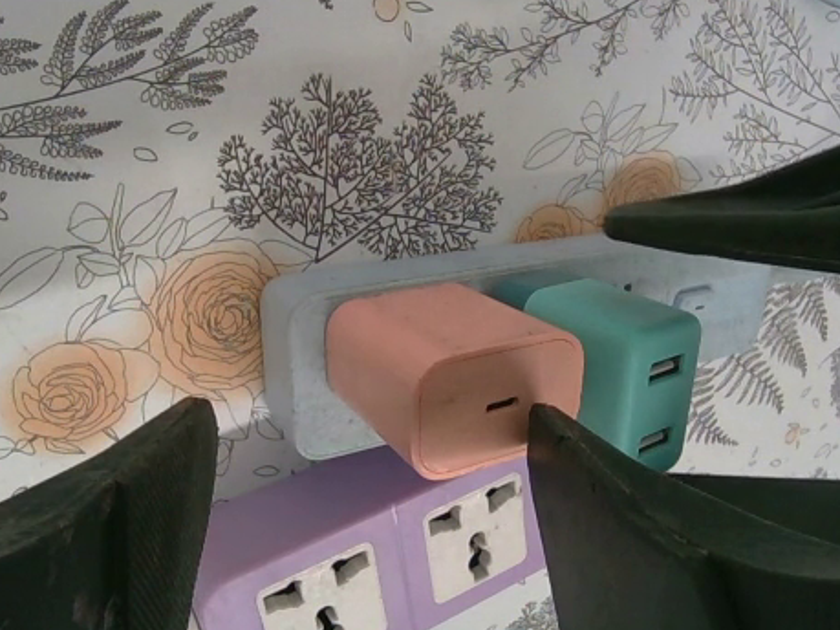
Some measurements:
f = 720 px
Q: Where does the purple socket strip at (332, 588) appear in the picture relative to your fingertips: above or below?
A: below
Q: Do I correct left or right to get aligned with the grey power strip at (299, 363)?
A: left
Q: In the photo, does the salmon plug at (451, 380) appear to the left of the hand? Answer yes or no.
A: no
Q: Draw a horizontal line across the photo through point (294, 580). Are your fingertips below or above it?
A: above
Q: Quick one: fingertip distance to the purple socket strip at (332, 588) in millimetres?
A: 67
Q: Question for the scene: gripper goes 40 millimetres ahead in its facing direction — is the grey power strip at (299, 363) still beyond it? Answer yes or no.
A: no
